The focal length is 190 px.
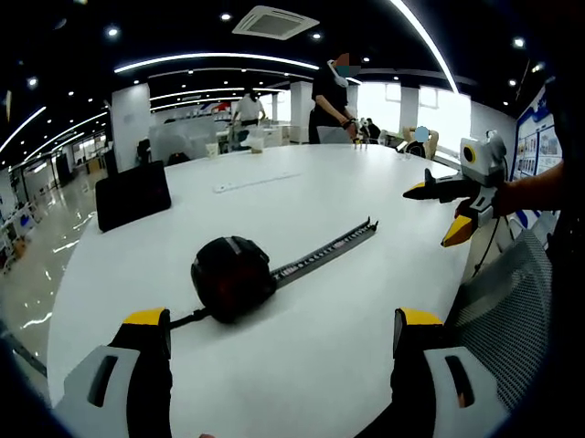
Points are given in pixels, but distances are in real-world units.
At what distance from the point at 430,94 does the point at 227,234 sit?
5.868 metres

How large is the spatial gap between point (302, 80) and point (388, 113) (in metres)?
3.061

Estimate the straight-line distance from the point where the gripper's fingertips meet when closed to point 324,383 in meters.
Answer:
0.107

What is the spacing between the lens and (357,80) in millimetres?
4721

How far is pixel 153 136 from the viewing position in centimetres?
90.9

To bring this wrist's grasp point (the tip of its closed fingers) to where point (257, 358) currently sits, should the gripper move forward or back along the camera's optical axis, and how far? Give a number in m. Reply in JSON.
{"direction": "forward", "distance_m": 0.049}

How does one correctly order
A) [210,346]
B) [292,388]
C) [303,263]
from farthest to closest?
1. [303,263]
2. [210,346]
3. [292,388]

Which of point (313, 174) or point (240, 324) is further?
point (313, 174)

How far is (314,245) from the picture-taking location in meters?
0.334

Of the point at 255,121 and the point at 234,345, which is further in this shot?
the point at 255,121

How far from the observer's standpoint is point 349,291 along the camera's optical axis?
24.3cm

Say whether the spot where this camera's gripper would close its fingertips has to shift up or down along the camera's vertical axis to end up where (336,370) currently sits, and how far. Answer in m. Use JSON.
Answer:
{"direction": "down", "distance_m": 0.093}

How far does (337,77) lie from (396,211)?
1.647 meters

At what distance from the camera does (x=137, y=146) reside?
3.777 metres

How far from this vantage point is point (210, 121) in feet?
3.590

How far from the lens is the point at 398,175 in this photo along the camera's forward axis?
0.779 m

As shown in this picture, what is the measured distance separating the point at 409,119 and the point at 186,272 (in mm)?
5954

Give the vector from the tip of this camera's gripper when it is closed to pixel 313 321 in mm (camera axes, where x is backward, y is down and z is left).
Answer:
(-90, 59, -26)

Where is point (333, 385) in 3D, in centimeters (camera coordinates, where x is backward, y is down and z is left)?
(-13.6, 16.1, -4.4)

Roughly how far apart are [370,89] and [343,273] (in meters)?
6.778

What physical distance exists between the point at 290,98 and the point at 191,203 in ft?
22.249

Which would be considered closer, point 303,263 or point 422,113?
point 303,263

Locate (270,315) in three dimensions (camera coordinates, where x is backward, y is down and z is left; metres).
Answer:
(-0.213, 0.112, 0.022)

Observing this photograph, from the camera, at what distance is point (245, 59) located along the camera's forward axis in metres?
3.840

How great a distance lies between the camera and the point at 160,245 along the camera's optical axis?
316 millimetres

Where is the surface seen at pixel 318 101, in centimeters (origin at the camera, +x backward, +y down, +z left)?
(-151.7, -111.2, -28.0)

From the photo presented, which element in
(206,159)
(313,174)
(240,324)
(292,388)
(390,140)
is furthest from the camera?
(390,140)
